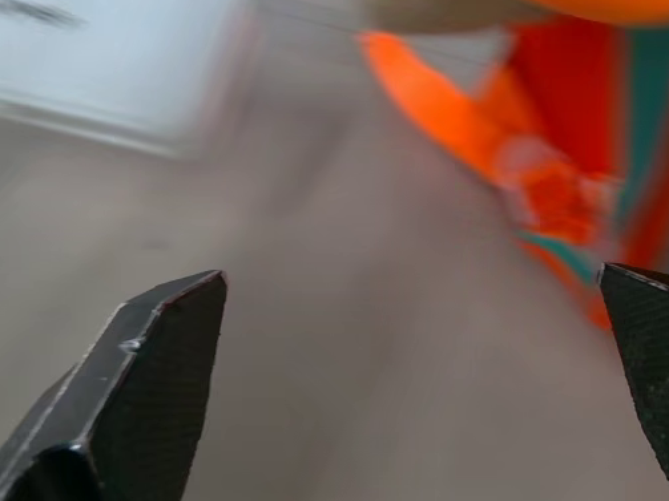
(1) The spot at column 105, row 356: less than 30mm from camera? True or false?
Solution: False.
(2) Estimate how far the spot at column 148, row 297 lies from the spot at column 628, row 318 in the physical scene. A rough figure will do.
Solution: 80mm.
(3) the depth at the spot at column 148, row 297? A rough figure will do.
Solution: 80mm.
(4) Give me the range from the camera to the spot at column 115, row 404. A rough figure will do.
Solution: 62mm.
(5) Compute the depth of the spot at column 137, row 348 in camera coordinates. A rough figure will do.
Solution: 67mm.
